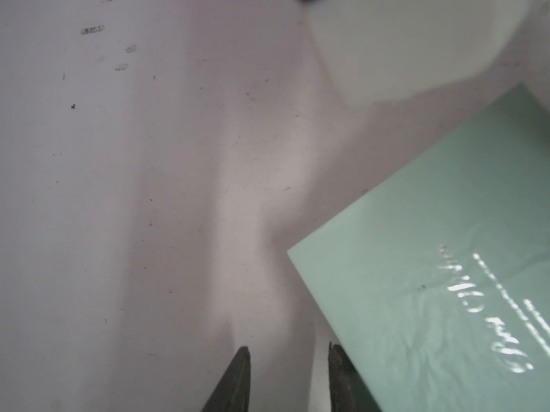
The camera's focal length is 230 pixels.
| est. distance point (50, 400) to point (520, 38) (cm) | 31.4 |
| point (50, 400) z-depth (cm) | 14.1 |
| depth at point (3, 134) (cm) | 17.8 |
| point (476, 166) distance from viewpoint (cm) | 8.2 |
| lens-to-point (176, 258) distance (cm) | 13.1 |
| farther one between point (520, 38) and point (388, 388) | point (520, 38) |
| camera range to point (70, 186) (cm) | 15.7 |
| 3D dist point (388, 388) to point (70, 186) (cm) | 20.8 |
